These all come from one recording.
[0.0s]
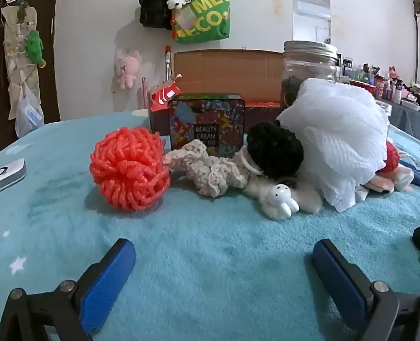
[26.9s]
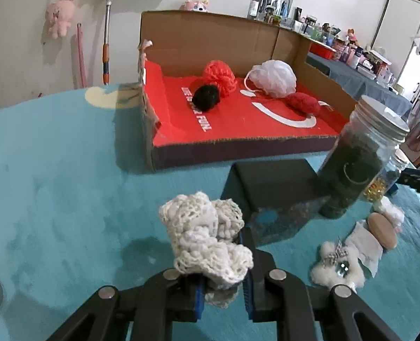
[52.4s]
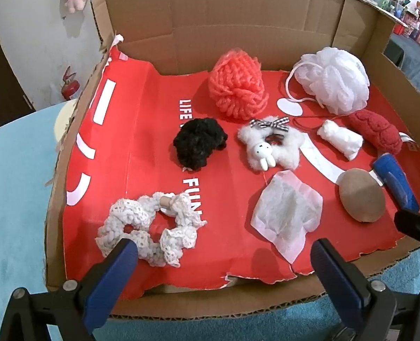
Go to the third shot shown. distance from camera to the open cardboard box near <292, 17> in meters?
0.20
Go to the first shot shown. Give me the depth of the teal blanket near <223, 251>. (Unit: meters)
0.11
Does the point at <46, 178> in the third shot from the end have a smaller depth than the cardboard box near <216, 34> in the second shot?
Yes.
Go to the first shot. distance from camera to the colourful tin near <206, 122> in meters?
0.18
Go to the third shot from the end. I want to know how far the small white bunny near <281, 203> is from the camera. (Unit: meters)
0.13
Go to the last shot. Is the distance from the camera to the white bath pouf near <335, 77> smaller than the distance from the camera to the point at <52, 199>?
No.
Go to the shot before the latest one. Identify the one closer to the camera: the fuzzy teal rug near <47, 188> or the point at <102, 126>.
fuzzy teal rug near <47, 188>
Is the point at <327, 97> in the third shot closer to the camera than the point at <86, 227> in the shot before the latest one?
No.
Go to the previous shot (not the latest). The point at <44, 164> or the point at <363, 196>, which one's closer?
point at <44, 164>
